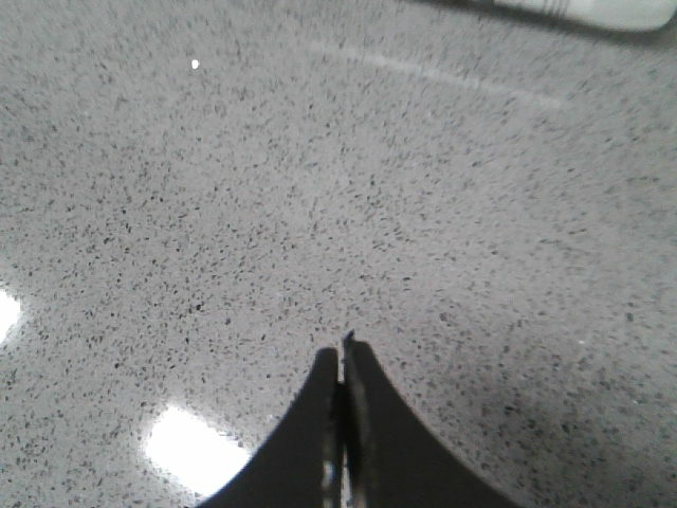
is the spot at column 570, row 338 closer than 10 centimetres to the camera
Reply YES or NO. NO
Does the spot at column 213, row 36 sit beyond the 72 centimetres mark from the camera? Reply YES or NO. NO
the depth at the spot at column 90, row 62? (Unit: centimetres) 32.9 centimetres
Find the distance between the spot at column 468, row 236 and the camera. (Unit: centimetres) 24.9 centimetres
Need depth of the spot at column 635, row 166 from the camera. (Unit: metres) 0.249 metres
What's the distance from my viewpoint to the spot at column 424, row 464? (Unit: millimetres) 70 millimetres
